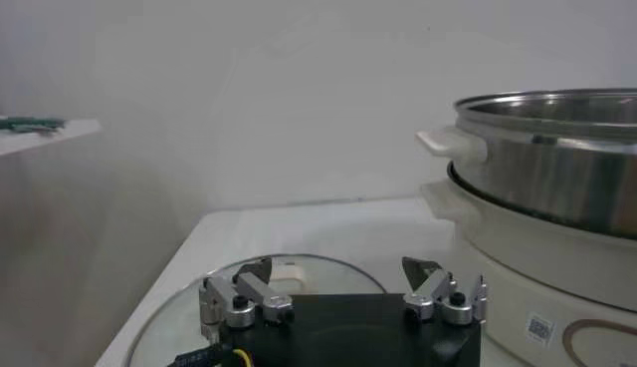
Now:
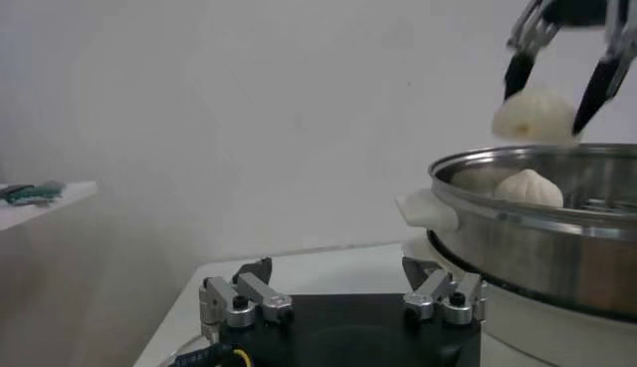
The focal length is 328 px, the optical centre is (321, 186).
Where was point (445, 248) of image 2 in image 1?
[470, 186]
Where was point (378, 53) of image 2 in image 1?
out of view
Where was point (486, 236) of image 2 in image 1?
[517, 164]
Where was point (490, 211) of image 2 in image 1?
[523, 135]
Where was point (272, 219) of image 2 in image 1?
[279, 169]
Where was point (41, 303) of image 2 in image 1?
[46, 246]
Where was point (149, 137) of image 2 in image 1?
[154, 77]
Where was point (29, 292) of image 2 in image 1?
[33, 234]
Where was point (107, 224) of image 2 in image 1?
[111, 168]
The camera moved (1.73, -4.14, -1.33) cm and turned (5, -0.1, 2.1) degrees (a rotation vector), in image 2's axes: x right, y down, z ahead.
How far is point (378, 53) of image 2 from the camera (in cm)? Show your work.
Match in image 1: out of view, so can't triangulate
Estimated depth ≈ 60.7 cm
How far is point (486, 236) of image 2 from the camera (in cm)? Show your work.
Match in image 1: (517, 164)
Lens distortion: small
With the camera's turn undone = (517, 164) rotated by (-5, 0.1, -2.1) degrees = (517, 185)
Shift in y = 185 - 236 = -51 px
Pixels from centre = 185 - 186 = -1 px
Depth = (focal length × move down - pixels from centre × move ahead) / shift = (328 × (-4.14) - (-1) × (-1.33)) / (-51) = (-1357.92 - 1.33) / (-51) = -1359.25 / (-51) = 26.7 cm
